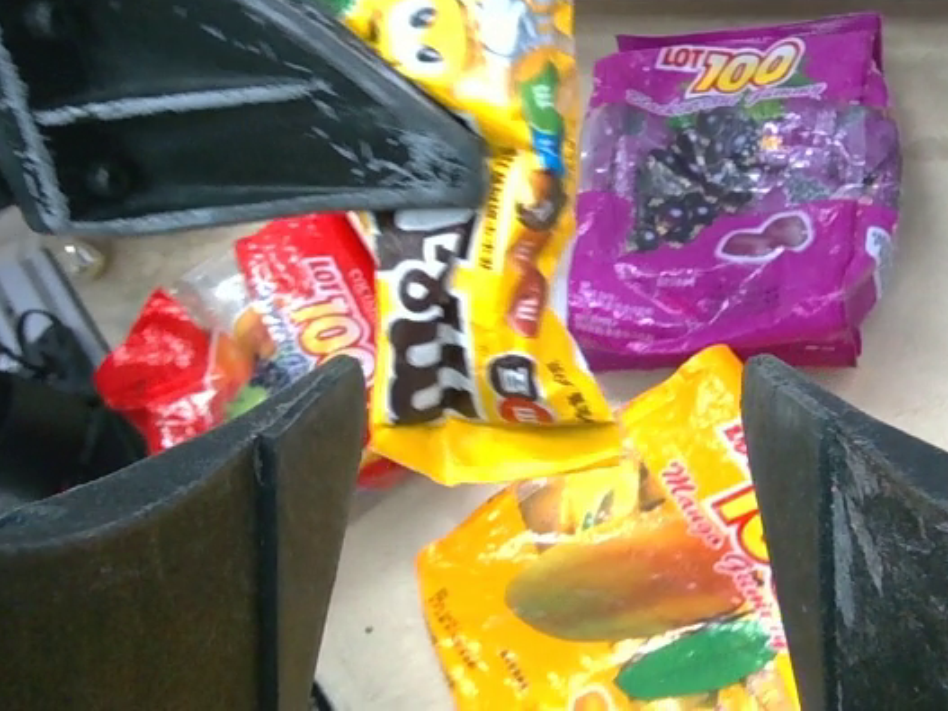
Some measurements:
the yellow packet at pixel 596,589 forward distance from tips along the gripper's pointing direction ... 8 millimeters
the purple bag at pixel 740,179 left or right of hand ... right
the purple bag offset from the jaw tips along pointing direction ... 164 millimeters
